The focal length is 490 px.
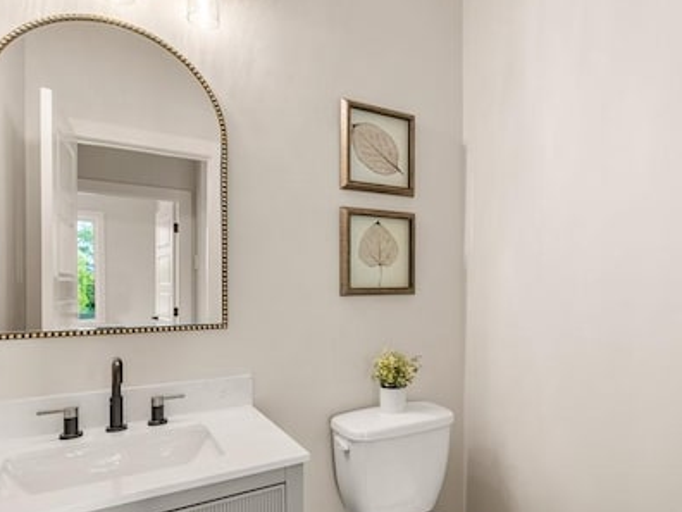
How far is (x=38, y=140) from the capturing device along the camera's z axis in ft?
4.80

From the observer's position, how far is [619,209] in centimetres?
142

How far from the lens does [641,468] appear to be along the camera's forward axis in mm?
1320

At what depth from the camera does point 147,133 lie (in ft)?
5.17

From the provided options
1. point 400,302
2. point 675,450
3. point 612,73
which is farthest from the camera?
point 400,302

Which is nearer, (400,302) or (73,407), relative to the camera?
(73,407)

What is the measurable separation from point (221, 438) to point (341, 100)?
1214mm

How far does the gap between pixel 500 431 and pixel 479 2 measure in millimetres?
1761

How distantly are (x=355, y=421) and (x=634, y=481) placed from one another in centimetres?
90

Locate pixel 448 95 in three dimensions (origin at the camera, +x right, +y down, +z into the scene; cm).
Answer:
(47, -67, 208)

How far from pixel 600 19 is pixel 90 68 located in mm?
1533

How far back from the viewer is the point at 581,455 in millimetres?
1504

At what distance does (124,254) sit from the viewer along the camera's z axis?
1.53 metres

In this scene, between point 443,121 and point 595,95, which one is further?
point 443,121

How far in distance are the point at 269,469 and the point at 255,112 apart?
113 cm

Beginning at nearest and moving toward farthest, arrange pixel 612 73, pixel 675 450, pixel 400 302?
pixel 675 450
pixel 612 73
pixel 400 302

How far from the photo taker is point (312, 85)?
1.81m

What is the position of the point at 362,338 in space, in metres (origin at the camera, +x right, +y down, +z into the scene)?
(0.09, 0.32, 1.84)

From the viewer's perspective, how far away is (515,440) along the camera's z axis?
1761 mm

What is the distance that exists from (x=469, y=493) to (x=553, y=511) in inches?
18.5

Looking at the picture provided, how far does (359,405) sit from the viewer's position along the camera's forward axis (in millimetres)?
1814

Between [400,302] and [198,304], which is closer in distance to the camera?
[198,304]

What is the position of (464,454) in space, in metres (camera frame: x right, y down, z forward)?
(0.54, 0.86, 2.02)
